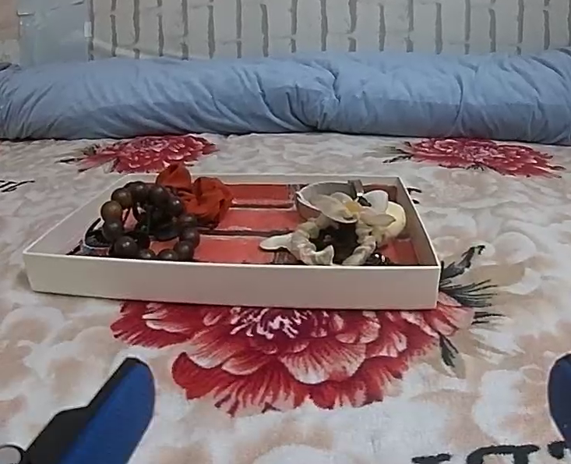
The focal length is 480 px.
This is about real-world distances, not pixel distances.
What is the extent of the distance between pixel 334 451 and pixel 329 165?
53.3cm

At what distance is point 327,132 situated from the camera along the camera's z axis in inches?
36.80

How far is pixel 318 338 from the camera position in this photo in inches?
12.53

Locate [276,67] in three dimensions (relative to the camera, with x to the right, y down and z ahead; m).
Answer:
(-0.024, -0.336, 0.946)

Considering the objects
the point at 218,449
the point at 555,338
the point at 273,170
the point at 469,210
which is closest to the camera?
the point at 218,449

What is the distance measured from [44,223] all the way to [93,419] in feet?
1.614

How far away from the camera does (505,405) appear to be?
0.237 m

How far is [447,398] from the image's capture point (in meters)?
0.251

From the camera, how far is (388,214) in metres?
0.408

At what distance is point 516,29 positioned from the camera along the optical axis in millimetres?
1160

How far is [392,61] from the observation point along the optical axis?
97.4cm

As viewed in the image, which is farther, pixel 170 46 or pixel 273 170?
pixel 170 46

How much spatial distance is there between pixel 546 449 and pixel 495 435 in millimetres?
29

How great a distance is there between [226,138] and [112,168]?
27.4 centimetres

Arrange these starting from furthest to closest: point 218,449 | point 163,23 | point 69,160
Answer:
point 163,23
point 69,160
point 218,449

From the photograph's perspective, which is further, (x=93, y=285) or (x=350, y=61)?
(x=350, y=61)

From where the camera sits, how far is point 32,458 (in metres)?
0.073

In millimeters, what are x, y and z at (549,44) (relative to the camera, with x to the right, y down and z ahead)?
(750, -544, 1159)

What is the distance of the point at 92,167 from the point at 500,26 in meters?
1.116

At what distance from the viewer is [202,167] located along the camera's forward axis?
72.8cm

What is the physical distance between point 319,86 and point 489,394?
762mm

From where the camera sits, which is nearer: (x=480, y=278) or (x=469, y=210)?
(x=480, y=278)

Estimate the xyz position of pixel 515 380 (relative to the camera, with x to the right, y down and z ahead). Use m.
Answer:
(0.135, 0.091, 0.255)
